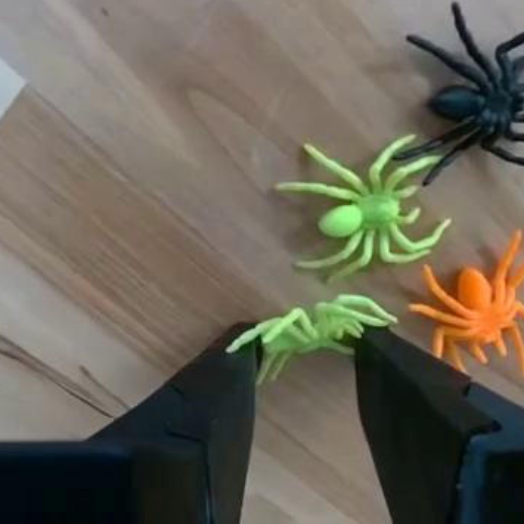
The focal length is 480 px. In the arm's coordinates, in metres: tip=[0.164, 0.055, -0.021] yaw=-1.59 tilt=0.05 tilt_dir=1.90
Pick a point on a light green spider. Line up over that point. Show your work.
Light green spider: at (310, 325)
Spot straight below the gripper: (311, 340)
Error right in the image ≈ -0.001 m
Error up in the image ≈ 0.008 m
Image right, in the arm's axes = (cos(yaw), sin(yaw)) = (cos(-1.59), sin(-1.59)) = (-0.019, -1.000)
Image up, in the arm's axes = (-sin(yaw), cos(yaw)) = (1.000, -0.019)
Move = error right · image right + error up · image up = -0.001 · (-0.019, -1.000) + 0.008 · (1.000, -0.019) = (0.008, 0.001) m
Target = tip + move = (0.164, 0.055) + (0.008, 0.001) = (0.172, 0.056) m
Length of the move = √(0.008² + 0.001²) = 0.008 m
Lined up already (within 0.02 m)? 0.008 < 0.02, so yes
